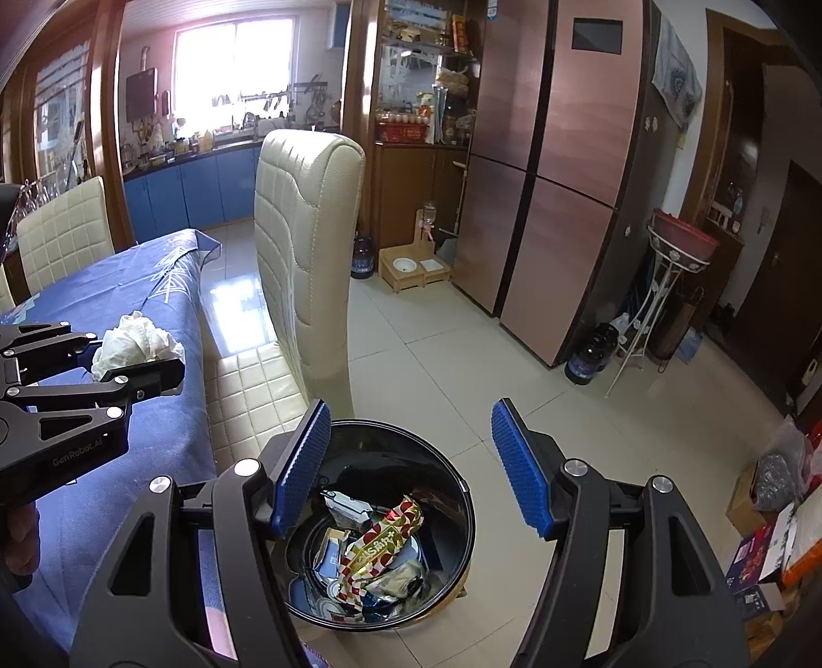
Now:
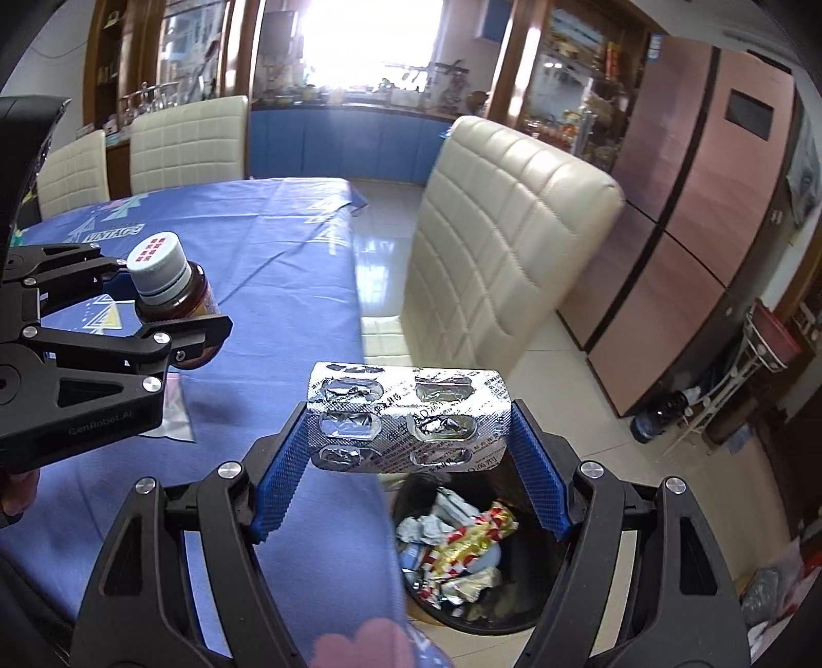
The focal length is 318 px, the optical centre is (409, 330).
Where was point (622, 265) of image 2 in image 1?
[505, 223]
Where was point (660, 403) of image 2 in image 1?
[588, 340]
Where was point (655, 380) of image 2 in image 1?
[573, 320]
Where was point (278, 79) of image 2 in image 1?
[149, 141]
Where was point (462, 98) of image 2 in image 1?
[325, 112]
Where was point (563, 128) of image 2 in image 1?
[419, 111]
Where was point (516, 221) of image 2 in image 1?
[292, 216]
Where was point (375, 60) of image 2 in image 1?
[234, 97]
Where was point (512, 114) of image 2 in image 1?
[365, 113]
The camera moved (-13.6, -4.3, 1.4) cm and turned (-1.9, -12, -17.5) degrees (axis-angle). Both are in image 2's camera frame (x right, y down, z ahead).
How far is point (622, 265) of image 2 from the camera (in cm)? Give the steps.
Same point in image 1: (505, 223)
Lens distortion: too large to triangulate
Estimated depth ≈ 120.8 cm
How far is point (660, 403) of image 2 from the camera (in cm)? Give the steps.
Same point in image 1: (588, 340)
Lens distortion: too large to triangulate
Estimated depth ≈ 110.5 cm
